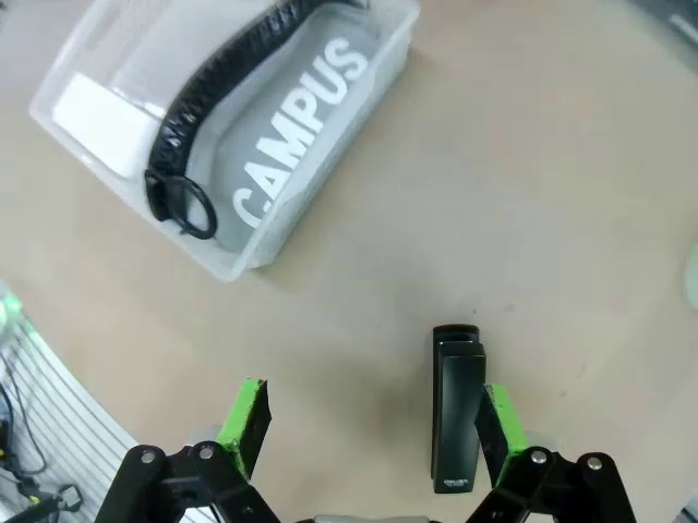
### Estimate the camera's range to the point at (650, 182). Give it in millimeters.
Roughly 246 mm.

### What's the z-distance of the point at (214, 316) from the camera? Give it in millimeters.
Roughly 303 mm.

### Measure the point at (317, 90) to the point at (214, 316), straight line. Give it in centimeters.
Roughly 18.9 cm.

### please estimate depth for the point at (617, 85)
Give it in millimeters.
Roughly 251 mm.

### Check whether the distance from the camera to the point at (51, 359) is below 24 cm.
No.

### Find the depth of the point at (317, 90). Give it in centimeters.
Roughly 25.0 cm.

